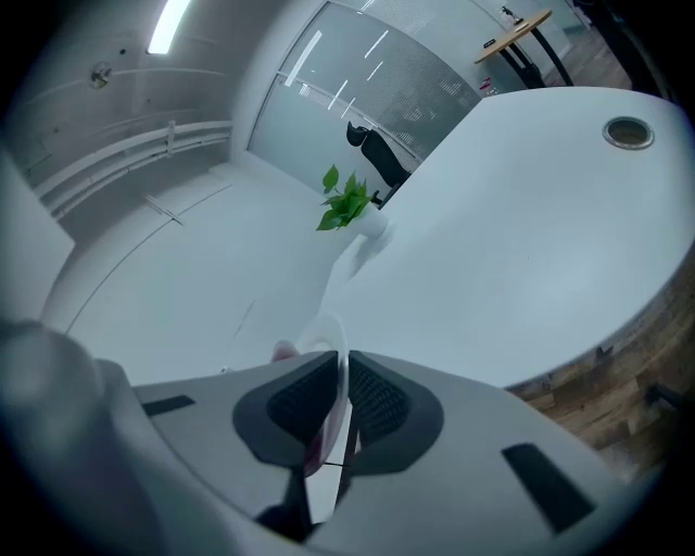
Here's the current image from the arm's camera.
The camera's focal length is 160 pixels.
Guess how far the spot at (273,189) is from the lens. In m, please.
1.963 m

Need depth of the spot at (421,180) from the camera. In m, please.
0.404 m

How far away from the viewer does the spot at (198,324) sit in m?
0.848 m

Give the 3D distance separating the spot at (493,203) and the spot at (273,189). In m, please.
2.389 m

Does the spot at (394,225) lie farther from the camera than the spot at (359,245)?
no

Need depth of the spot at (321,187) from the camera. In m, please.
2.047 m

